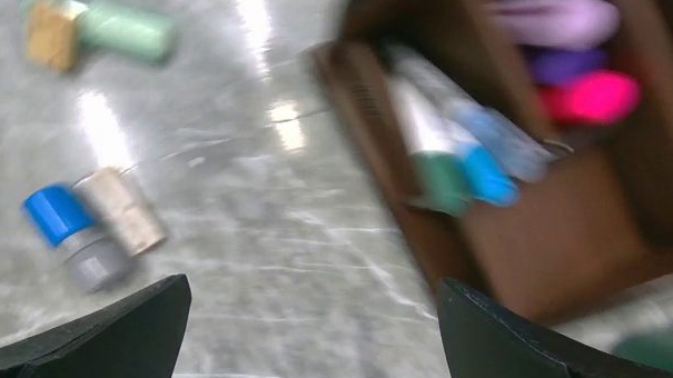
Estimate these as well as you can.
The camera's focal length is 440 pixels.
left or right from the fingertips to the tan eraser at column 51, row 45: Left
the organiser at column 587, row 231 side-to-side offset relative to the gripper: 13.7 cm to the right
sensor-to-organiser at column 587, row 231 distance: 21.8 cm
